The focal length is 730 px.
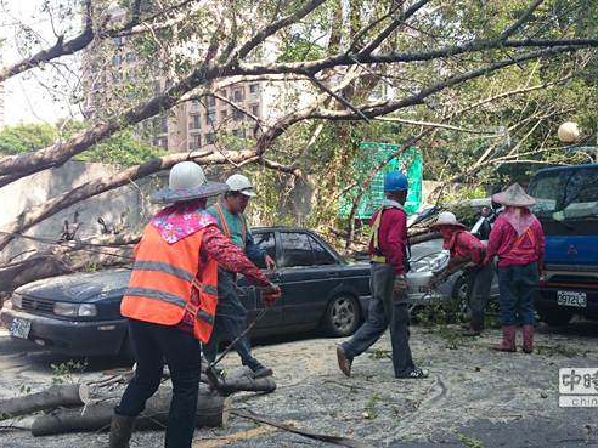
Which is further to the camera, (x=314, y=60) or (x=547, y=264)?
(x=314, y=60)

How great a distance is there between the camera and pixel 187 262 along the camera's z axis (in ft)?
13.1

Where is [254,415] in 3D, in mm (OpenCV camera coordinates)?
(-316, 1371, 5233)

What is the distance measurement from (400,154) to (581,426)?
8215 millimetres

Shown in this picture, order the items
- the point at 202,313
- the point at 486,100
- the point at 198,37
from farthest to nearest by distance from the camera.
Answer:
1. the point at 486,100
2. the point at 198,37
3. the point at 202,313

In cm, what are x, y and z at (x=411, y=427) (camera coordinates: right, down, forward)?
(79, 144, 513)

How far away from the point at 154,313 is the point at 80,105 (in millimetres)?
7329

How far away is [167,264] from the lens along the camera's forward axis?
3.99m

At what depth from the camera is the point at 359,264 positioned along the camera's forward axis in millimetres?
9650

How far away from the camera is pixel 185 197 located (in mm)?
4158

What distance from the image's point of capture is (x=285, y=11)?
9590 millimetres

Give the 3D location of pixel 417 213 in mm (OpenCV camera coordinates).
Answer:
(2179, -201, 13369)

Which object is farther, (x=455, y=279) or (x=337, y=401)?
(x=455, y=279)

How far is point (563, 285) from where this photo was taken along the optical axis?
8.81 meters

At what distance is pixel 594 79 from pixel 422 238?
3.69 metres

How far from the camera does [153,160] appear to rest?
35.5ft

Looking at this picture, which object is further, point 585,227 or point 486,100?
point 486,100

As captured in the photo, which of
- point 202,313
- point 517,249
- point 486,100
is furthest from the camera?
point 486,100

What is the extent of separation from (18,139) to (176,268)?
150ft

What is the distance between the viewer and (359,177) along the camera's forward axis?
12861 millimetres

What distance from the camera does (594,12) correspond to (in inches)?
332

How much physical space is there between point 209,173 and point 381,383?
23.1ft

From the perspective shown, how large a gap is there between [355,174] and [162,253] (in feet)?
29.8
